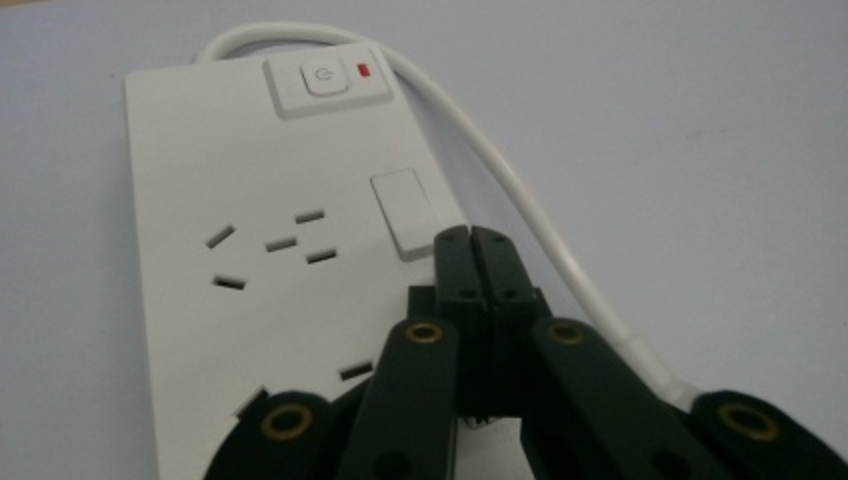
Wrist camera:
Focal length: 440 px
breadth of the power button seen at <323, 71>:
1.3 centimeters
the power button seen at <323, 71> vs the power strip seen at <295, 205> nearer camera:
The power strip
